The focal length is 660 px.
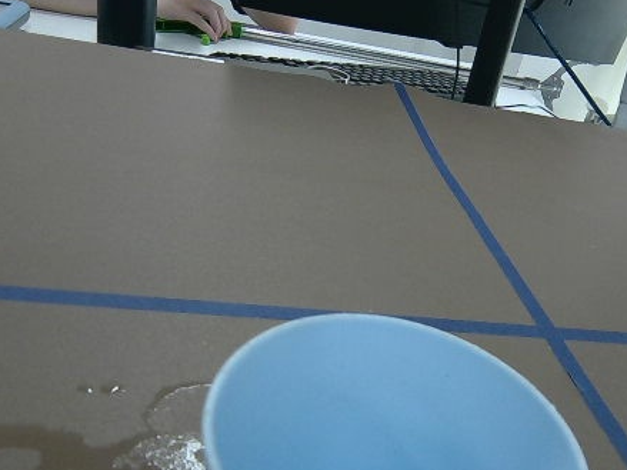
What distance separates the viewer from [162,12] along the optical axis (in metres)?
1.085

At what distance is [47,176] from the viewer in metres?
0.380

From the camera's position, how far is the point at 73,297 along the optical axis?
28.7 centimetres

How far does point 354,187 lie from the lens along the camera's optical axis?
17.33 inches

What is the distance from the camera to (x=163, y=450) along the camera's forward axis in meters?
0.221

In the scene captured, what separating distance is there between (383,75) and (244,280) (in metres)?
0.803

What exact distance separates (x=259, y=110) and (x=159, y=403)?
342mm

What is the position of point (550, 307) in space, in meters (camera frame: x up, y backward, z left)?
(-0.039, -0.347, -0.128)

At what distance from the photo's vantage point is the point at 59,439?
0.219 metres

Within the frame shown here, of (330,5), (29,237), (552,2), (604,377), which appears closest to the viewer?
(604,377)

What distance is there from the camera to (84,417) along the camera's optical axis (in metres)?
0.229

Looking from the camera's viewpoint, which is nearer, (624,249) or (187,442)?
(187,442)

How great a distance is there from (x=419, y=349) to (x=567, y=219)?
1.116 feet

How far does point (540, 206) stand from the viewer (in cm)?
46.8

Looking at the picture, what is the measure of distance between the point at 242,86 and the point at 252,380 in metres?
0.473

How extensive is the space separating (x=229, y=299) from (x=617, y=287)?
23.2 centimetres

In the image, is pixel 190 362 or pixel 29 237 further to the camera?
pixel 29 237

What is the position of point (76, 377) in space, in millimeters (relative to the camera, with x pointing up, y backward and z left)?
(-52, -245, 87)

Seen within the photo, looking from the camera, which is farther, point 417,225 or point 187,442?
point 417,225

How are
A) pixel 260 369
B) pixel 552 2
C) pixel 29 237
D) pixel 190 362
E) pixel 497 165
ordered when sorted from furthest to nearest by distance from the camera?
pixel 552 2
pixel 497 165
pixel 29 237
pixel 190 362
pixel 260 369

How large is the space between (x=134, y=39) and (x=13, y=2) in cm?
23.9

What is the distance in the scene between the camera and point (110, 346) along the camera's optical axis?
10.37 inches

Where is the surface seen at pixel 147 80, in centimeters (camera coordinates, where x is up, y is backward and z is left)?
(12.5, -55.6, 13.4)
